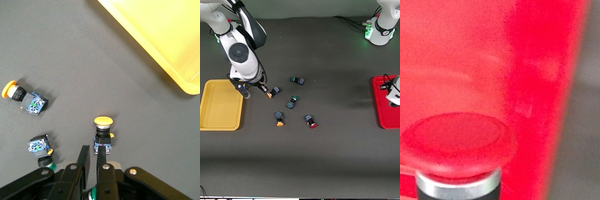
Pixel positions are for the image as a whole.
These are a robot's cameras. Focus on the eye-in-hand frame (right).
Query: closest to cam between point [564, 54] and the red-capped button at [456, 146]?
Options: point [564, 54] | the red-capped button at [456, 146]
Result: the red-capped button at [456, 146]
Query: closest to cam between the red tray at [415, 7] and point [434, 144]?
Options: the red tray at [415, 7] | point [434, 144]
Result: point [434, 144]
Query: closest to cam between point [473, 178] and point [426, 33]?
Options: point [473, 178] | point [426, 33]
Result: point [473, 178]
Query: Guess how far point [466, 41] is from the lens.
Options: 270 millimetres | 710 millimetres | 438 millimetres
Result: 270 millimetres
Query: please estimate depth for point [535, 170]
Options: 193 millimetres | 452 millimetres | 295 millimetres
Result: 295 millimetres
Query: How far is the red-capped button at [456, 146] to point [434, 144] (millimeters)?
Result: 8 millimetres.
